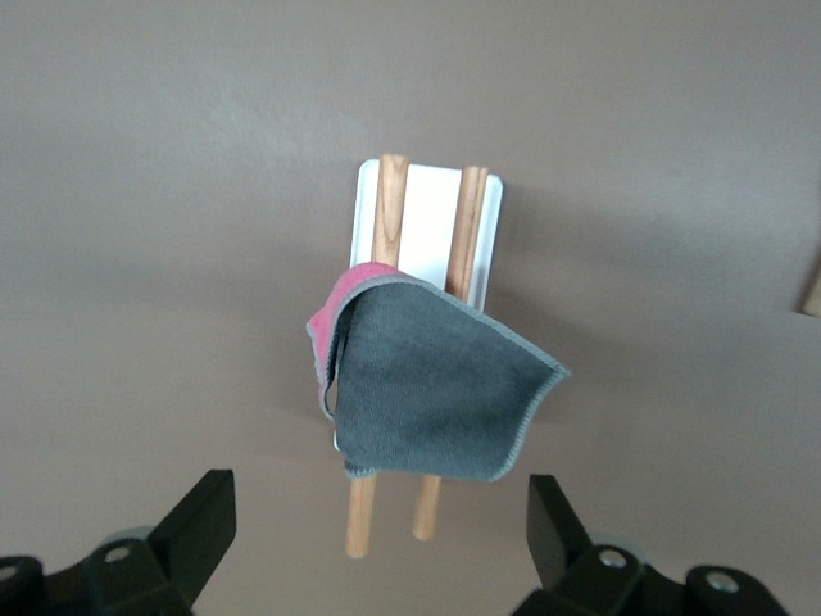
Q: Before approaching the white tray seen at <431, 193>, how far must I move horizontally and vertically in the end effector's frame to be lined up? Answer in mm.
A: right 22 millimetres, then up 132 millimetres
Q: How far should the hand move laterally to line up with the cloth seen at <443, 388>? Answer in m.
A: right 0.026 metres
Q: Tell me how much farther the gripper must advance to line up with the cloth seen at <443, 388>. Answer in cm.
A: 11.2 centimetres
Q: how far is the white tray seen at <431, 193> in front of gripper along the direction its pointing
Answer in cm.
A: 21.1 centimetres
